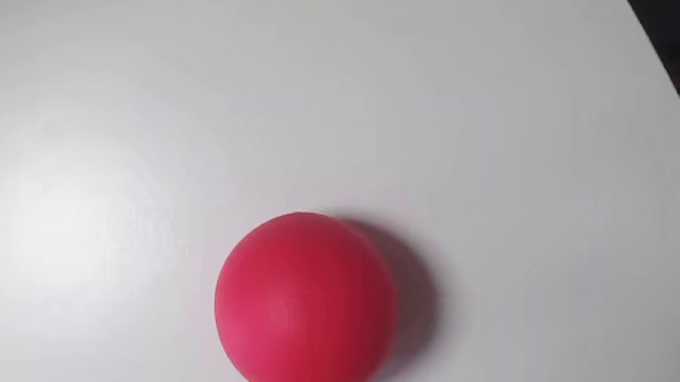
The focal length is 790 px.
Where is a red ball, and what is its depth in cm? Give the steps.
Pixel: (308, 304)
Endpoints: (230, 361), (384, 258)
Size in the image = sqrt((384 - 230)**2 + (361 - 258)**2) = 185 px
Real size ~ 5.9 cm
Depth = focal length * real size / size in the image = 790 * 5.9 / 185 = 25.2 cm
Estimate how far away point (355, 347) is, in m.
0.239
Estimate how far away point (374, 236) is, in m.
0.285
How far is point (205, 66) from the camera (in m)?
0.283
